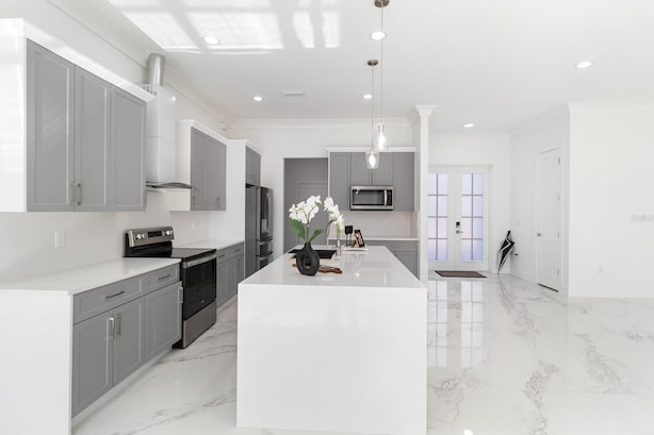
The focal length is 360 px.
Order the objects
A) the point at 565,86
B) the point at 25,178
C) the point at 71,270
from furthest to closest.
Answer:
the point at 565,86, the point at 71,270, the point at 25,178

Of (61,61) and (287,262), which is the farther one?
(287,262)

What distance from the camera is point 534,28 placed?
9.81ft

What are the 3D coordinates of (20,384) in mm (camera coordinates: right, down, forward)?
(-1675, 915, 1946)

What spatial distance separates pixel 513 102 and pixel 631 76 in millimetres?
1301

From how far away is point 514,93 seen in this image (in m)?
4.68

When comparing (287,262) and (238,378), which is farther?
(287,262)

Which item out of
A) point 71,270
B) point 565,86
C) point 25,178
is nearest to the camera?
point 25,178

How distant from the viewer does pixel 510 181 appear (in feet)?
22.8

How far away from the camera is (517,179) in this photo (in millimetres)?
6705

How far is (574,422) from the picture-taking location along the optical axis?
2134mm

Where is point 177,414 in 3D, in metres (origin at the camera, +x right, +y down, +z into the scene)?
(-0.93, 1.23, 2.22)

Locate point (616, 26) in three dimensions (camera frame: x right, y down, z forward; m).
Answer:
(2.41, -1.59, 2.95)

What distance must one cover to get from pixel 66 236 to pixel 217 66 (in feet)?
7.46

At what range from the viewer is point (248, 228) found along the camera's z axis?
5058 mm

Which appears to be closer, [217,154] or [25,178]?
[25,178]

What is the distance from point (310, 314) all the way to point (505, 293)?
176 inches

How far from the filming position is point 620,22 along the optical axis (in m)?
2.90

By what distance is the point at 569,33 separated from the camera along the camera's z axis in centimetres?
307

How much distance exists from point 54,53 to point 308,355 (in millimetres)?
2300

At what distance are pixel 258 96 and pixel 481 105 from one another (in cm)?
324

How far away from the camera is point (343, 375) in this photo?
203 centimetres

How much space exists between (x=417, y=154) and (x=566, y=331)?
307 centimetres
